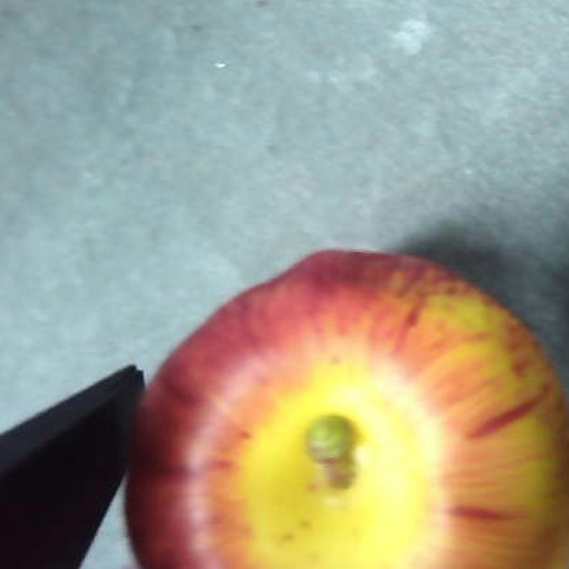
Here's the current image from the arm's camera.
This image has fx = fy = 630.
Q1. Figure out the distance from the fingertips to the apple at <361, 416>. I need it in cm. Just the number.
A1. 3.8

